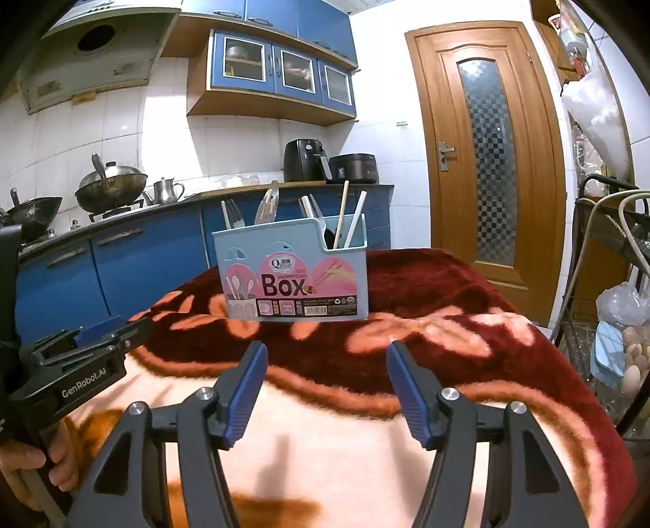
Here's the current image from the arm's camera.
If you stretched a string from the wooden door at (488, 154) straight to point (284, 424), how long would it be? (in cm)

154.8 cm

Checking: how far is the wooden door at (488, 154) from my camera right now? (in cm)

105.7 cm

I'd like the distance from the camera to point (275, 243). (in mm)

271 mm

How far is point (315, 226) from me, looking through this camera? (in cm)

26.1 cm

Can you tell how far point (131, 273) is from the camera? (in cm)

57.3 cm

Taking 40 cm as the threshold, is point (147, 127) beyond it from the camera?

yes

